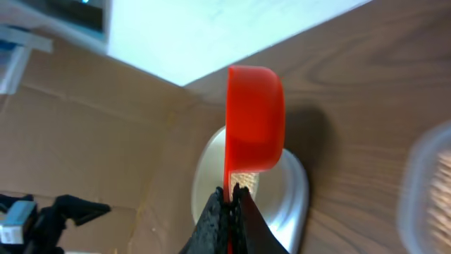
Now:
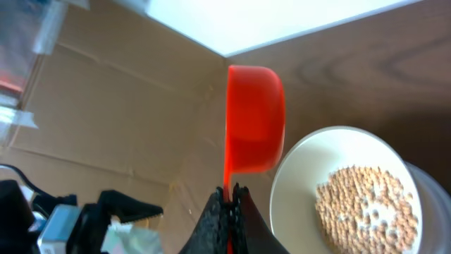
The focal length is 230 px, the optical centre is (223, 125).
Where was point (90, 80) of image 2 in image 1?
[54, 115]
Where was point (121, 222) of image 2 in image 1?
[76, 225]
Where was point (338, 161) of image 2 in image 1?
hidden
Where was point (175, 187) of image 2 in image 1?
[142, 211]
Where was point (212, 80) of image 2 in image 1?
[171, 108]
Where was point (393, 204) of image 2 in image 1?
hidden
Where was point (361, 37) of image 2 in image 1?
[265, 63]
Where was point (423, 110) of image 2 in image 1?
[294, 111]
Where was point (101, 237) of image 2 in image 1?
[57, 236]
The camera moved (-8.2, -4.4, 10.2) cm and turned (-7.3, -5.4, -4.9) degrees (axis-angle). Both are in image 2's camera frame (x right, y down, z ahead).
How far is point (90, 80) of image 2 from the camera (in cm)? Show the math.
In image 1: (54, 115)
Lens distortion: small
With the camera's turn undone = (54, 115) rotated by (7.3, 5.4, 4.9) degrees = (85, 74)
Parallax in y = 74 − 80 = -6 px, too small to triangulate
Depth ≈ 81.4 cm
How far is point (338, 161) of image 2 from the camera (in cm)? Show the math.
In image 1: hidden, so can't triangulate
Depth ≈ 29.6 cm
